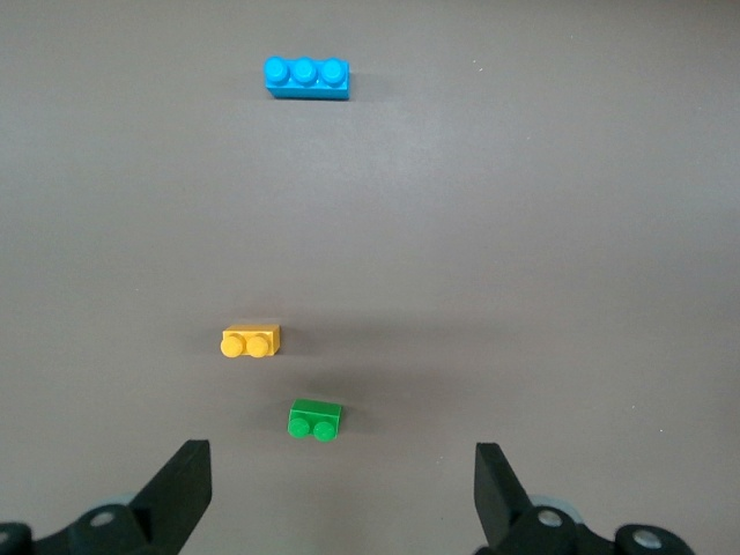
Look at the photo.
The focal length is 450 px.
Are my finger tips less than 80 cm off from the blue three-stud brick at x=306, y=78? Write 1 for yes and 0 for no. 1
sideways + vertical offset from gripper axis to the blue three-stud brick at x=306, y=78 In the end effector's frame, pointing the fingers straight at the blue three-stud brick at x=306, y=78 calls for a shift of 6 cm left and 26 cm up.
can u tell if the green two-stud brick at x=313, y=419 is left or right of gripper Measured against the claw, the green two-stud brick at x=313, y=419 lies left.
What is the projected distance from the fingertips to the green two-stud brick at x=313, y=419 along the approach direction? Depth-wise, along the approach, the green two-stud brick at x=313, y=419 lies in front of the fingers by 38 cm.
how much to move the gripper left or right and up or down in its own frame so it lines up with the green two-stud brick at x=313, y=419 Aligning the claw with the green two-stud brick at x=313, y=419 in the tool frame takes 6 cm left and 14 cm down.
